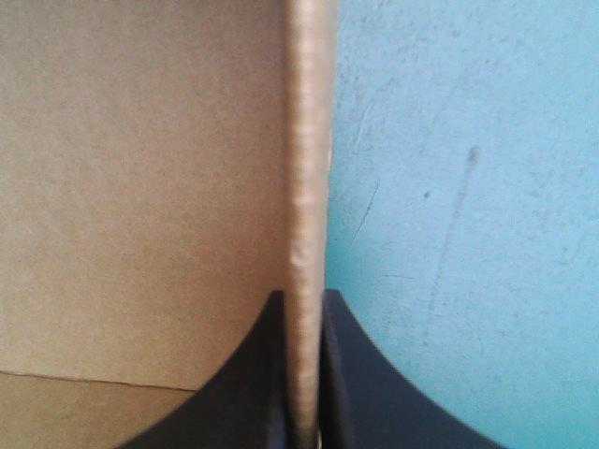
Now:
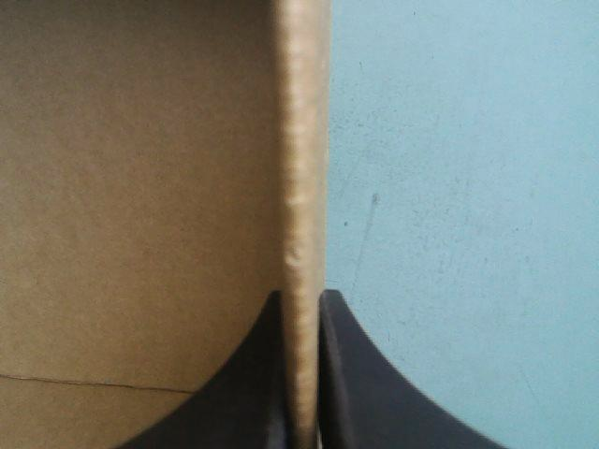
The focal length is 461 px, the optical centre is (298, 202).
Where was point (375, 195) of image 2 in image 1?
[474, 149]
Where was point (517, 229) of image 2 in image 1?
out of view
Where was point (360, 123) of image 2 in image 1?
[456, 32]
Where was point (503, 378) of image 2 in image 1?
out of view
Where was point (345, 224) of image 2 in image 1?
[426, 195]
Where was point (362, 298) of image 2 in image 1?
[447, 300]
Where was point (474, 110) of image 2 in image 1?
out of view
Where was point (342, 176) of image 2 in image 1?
[423, 120]
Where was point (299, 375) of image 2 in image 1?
moved
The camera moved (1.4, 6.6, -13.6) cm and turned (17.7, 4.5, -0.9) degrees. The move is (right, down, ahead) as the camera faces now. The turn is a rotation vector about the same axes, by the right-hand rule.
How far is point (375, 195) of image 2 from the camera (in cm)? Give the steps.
Match in image 1: (474, 149)
Lens distortion: small
Without the rotation = (474, 149) rotated by (-17.7, -4.5, 0.9) degrees = (435, 295)
Disparity in y = 295 − 195 = 100 px
Pixels from centre = 295 − 202 = 93 px
Depth = (focal length × move down − pixels from centre × move ahead) ÷ disparity = (461 × 6.6 − 93 × (-13.6)) ÷ 100 = (3042.6 − (-1264.8)) ÷ 100 = 4307.4 ÷ 100 = 43.1 cm
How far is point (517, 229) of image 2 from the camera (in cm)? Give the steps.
Match in image 1: out of view, so can't triangulate
Estimated depth ≈ 42.7 cm
